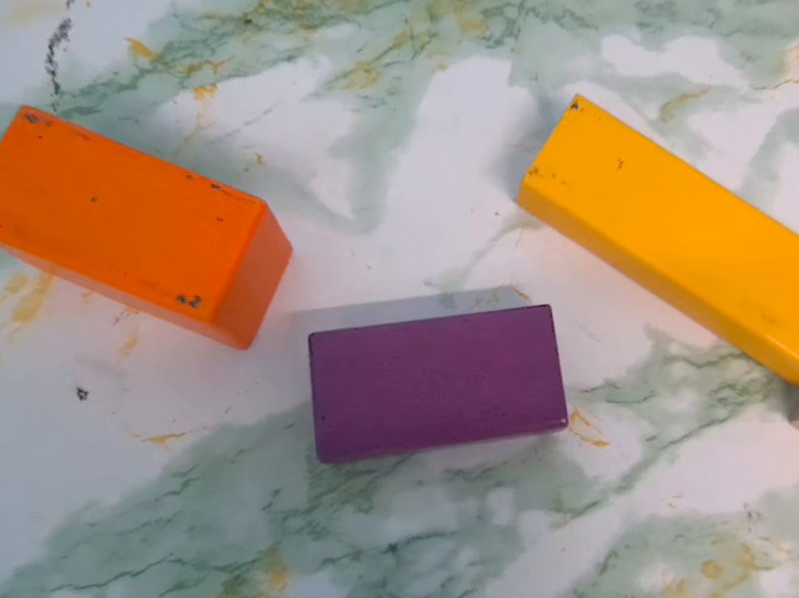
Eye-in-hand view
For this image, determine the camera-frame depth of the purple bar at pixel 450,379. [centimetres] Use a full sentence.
Judging by eye, the purple bar at pixel 450,379 is 15.7 centimetres from the camera.
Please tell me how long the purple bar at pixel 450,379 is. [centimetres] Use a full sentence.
At full length, the purple bar at pixel 450,379 measures close to 5.9 centimetres.
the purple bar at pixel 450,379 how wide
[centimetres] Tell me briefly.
The purple bar at pixel 450,379 is roughly 2.9 centimetres across.
